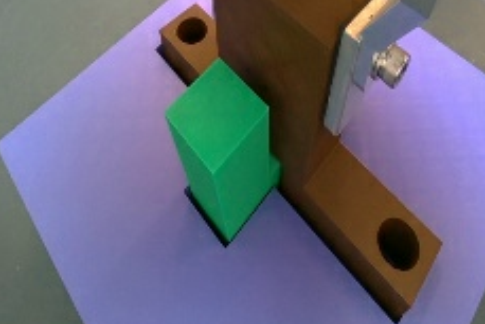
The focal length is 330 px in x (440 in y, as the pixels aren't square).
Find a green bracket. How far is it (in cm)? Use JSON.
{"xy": [217, 145], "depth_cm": 12.3}
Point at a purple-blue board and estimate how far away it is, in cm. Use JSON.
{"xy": [102, 219], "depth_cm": 17.0}
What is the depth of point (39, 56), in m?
0.29
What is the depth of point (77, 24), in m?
0.31
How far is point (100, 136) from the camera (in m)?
0.19
